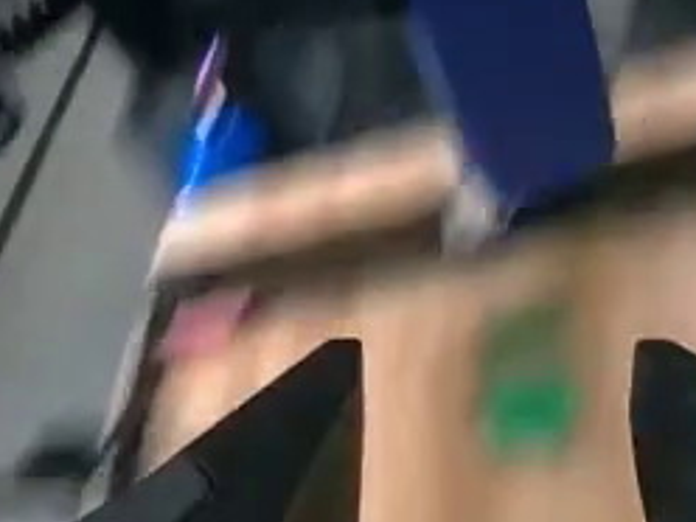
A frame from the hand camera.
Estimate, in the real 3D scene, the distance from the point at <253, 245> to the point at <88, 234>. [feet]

6.3

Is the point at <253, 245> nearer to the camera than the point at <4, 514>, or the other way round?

point at <253, 245>

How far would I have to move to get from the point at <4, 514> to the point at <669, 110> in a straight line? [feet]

5.6

